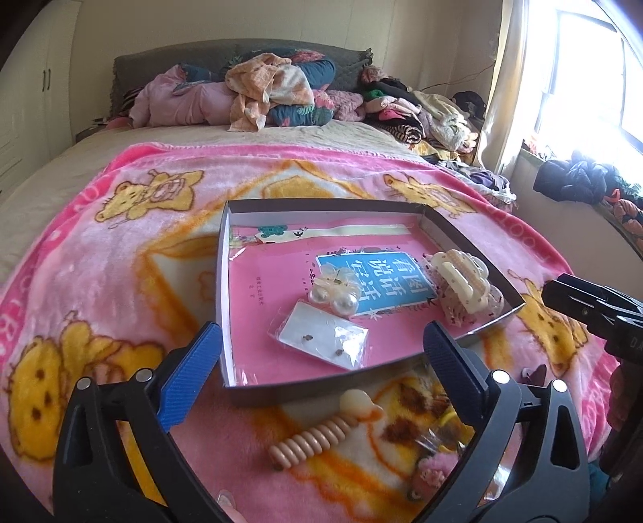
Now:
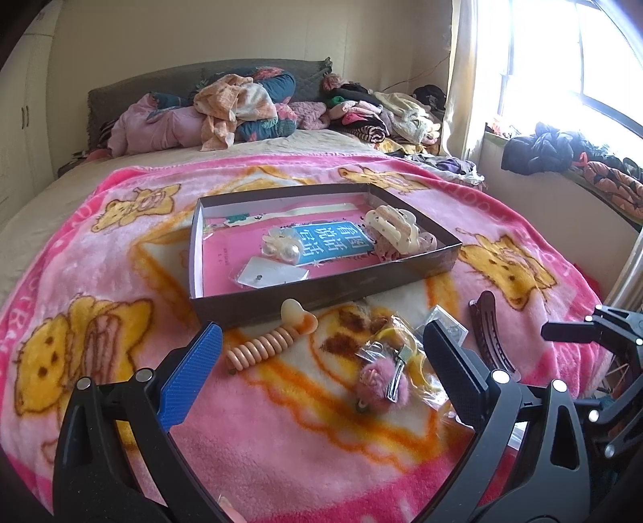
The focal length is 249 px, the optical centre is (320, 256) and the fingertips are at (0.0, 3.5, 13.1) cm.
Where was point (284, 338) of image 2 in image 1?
[342, 429]
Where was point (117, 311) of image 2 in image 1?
[119, 358]
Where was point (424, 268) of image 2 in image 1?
[488, 332]
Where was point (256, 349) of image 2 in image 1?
[307, 444]
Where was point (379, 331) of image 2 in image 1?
[443, 416]
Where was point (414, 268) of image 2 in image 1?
[481, 334]
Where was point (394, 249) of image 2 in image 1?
[462, 306]
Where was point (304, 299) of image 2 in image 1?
[367, 380]
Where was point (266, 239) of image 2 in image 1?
[317, 281]
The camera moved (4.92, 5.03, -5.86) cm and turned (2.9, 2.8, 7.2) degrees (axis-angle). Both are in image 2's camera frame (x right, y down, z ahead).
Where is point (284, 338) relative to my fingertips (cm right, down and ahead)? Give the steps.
Match in image 1: (342, 429)
Lens distortion: too large to triangulate
Depth ≈ 18.0 cm
Right of the camera ≈ -2.8 cm
Down from the camera ≈ 6.2 cm
From the fingertips = (right, down, depth) − fingertips = (-2.8, 6.2, 18.0) − (0.0, 3.5, 13.1) = (-2.8, 2.7, 4.9) cm
Would the fingertips close on that exact spot? no
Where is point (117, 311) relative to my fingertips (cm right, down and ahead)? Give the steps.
Match in image 1: (119, 358)
Lens distortion: too large to triangulate
Depth ≈ 17.8 cm
Right of the camera ≈ -20.0 cm
Down from the camera ≈ 5.5 cm
From the fingertips = (right, down, depth) − fingertips = (-20.0, 5.5, 17.8) − (0.0, 3.5, 13.1) = (-20.0, 2.0, 4.7) cm
Would the fingertips close on that exact spot? no
